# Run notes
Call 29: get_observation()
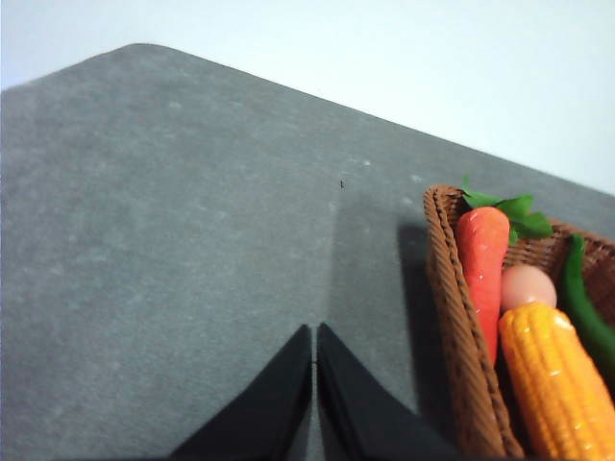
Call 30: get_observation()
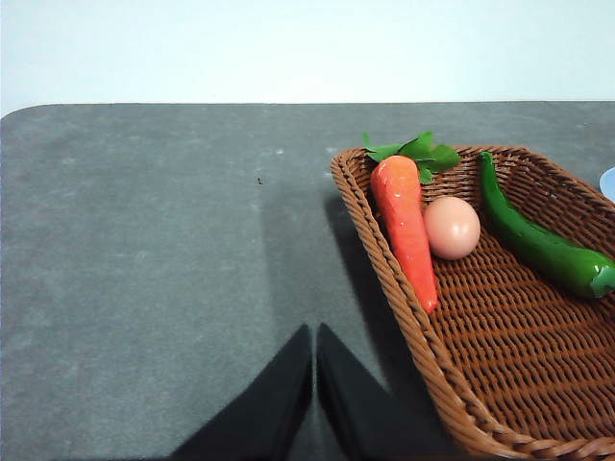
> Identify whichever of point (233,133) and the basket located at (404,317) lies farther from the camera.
Point (233,133).
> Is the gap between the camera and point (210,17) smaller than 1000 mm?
Yes.
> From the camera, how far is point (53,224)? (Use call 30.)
395 mm.
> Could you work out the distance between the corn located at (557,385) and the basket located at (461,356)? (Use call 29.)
62 mm.
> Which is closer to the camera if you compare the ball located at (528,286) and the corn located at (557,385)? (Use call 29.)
The corn.
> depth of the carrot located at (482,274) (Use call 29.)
319 mm.
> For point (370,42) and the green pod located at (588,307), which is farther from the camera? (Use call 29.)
Point (370,42).
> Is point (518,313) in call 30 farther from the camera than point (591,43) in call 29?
No.
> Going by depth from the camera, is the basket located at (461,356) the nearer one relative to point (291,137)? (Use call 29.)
Yes.
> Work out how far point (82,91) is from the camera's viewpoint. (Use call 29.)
489 mm.
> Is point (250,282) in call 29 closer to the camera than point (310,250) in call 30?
Yes.
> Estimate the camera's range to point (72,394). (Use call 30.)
247 mm.
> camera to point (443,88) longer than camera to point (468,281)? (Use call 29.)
Yes.
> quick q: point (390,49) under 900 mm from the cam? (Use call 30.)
Yes.
